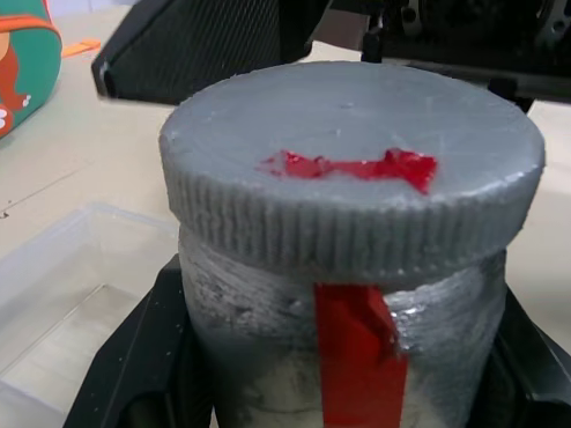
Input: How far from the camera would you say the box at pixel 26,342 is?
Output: 206 millimetres
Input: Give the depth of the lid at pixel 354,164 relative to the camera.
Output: 54 millimetres
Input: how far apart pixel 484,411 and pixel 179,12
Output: 85 millimetres
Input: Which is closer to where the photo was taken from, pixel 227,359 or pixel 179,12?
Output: pixel 227,359
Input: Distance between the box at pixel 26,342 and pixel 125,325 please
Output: 174 millimetres
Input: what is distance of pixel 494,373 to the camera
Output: 62 millimetres
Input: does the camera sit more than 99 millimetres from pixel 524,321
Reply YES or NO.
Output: NO
